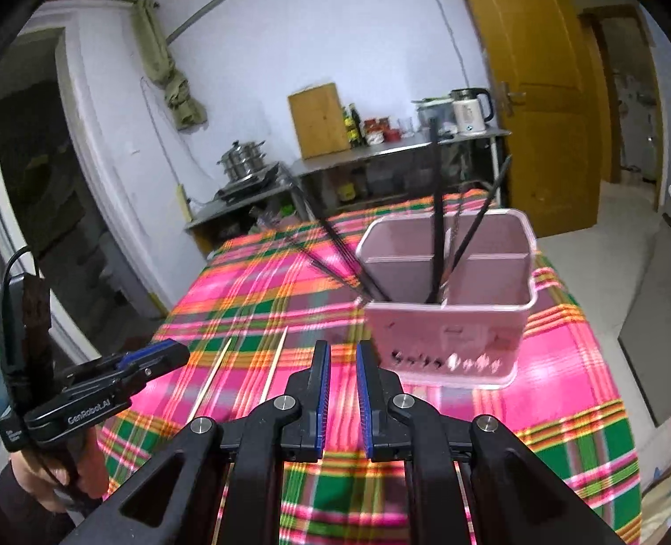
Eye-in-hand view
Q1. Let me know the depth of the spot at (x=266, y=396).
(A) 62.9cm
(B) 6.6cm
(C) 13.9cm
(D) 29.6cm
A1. D

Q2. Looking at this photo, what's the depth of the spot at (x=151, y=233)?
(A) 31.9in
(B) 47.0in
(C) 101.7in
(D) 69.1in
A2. B

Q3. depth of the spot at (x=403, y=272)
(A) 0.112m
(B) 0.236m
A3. B

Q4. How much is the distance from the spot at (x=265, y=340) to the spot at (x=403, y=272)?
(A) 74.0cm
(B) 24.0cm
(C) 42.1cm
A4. B

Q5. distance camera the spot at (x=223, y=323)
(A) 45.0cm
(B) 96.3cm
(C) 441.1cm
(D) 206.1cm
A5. A

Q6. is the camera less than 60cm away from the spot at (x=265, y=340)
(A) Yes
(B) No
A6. A

